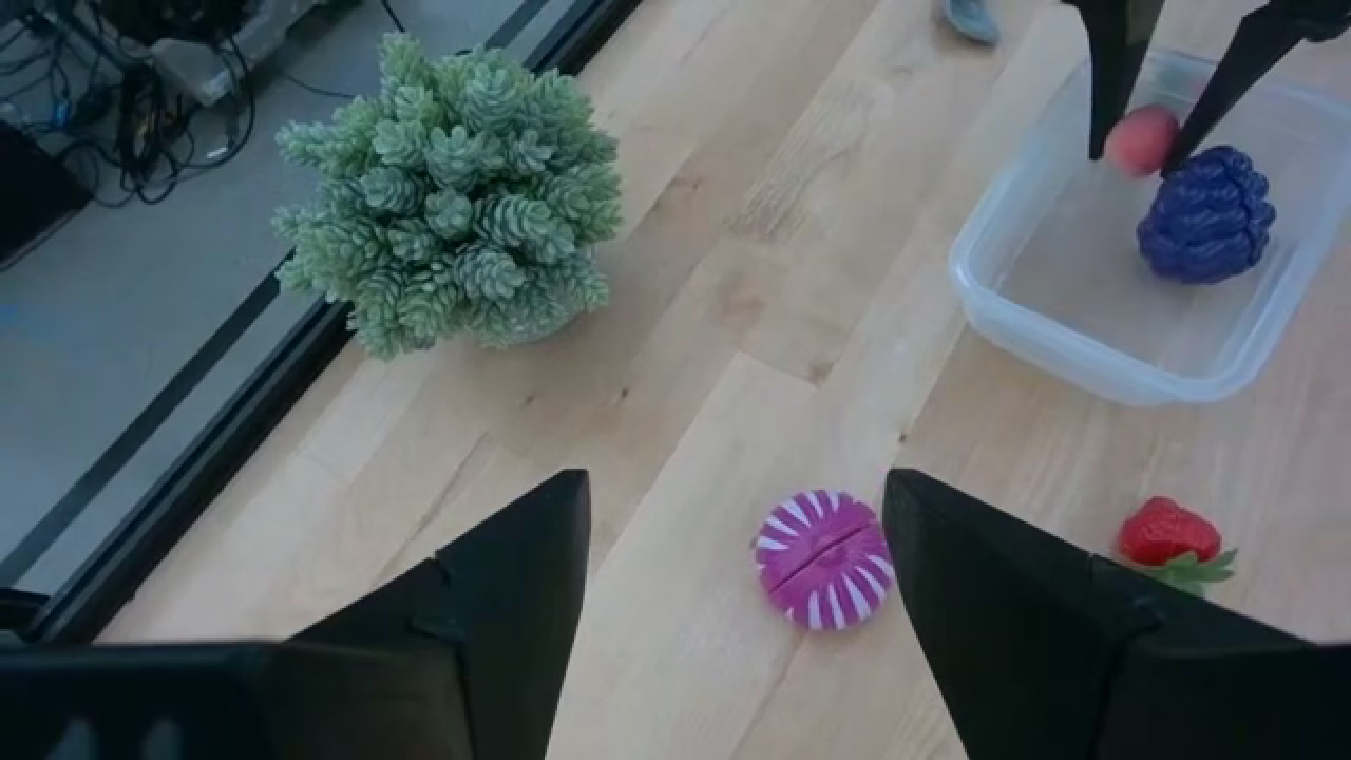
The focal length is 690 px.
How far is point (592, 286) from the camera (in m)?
0.308
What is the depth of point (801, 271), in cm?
36.4
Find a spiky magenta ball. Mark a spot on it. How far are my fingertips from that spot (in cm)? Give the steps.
Where the fingertips would meet: at (743, 506), depth ≈ 11.0 cm
Spiky magenta ball: at (822, 560), depth ≈ 26.1 cm
Forward = object depth − fingertip depth = 26.1 − 11.0 = 15.1 cm
Right of the fingertips ≈ 4.4 cm
Down from the fingertips ≈ 4.8 cm
Total distance = √(forward² + right² + down²) = √(15.1² + 4.4² + 4.8²) = 16.4 cm
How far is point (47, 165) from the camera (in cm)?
192.4
